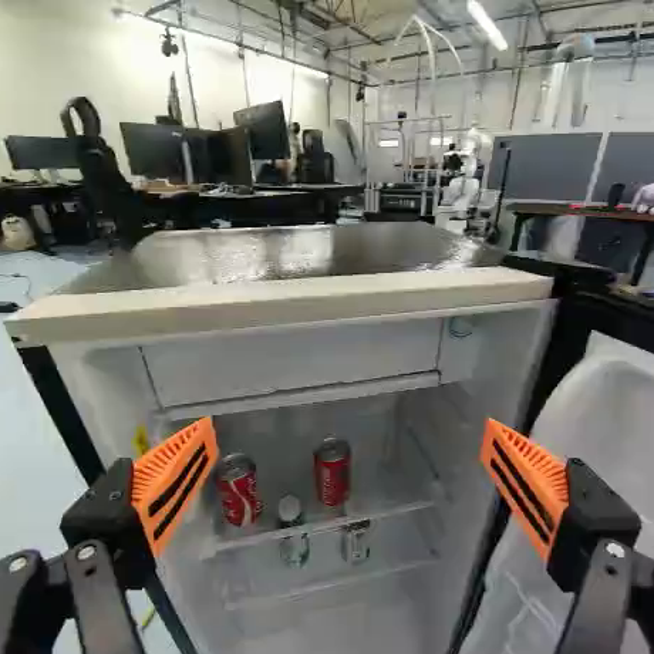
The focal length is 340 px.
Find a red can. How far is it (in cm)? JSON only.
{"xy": [236, 475], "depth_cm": 48.9}
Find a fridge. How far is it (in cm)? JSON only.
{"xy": [384, 337], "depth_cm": 39.9}
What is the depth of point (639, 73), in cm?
554.9
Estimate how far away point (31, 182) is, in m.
4.078
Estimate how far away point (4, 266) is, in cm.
365.2
